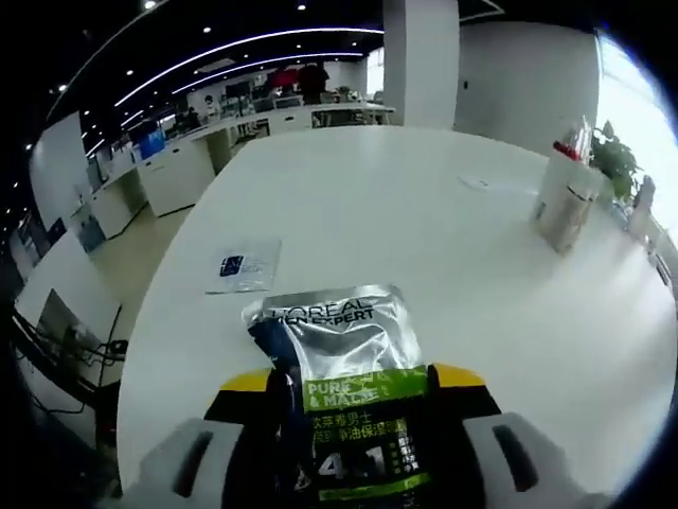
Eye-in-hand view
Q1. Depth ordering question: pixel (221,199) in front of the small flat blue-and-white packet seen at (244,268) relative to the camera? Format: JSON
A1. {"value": false}

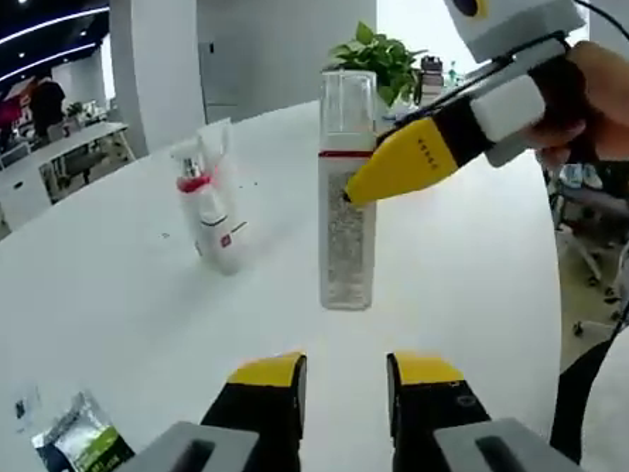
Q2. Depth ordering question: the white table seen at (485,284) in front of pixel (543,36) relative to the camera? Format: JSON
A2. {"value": false}

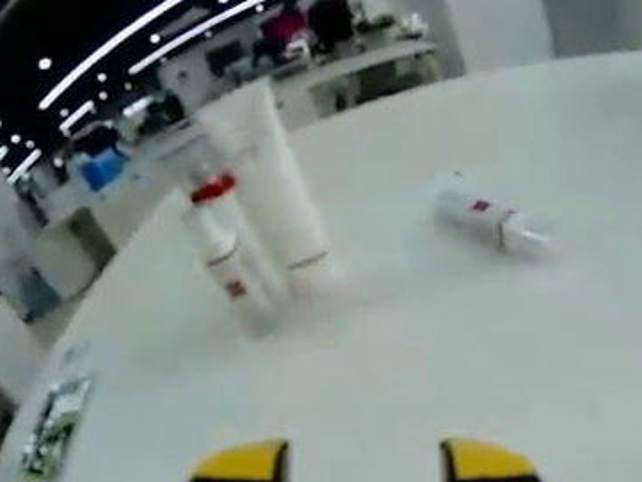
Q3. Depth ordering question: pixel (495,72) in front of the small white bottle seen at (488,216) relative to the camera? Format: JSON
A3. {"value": false}

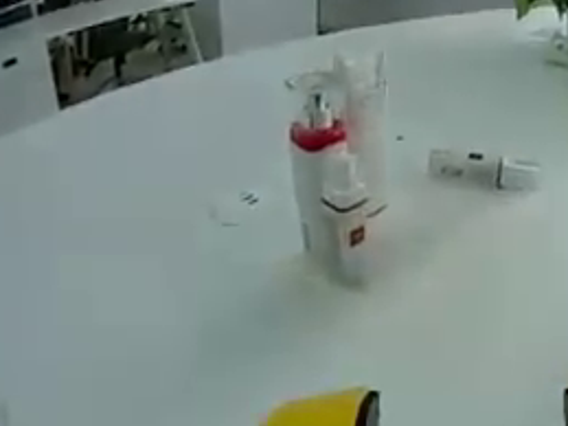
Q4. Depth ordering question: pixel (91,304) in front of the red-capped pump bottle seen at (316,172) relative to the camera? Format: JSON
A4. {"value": false}

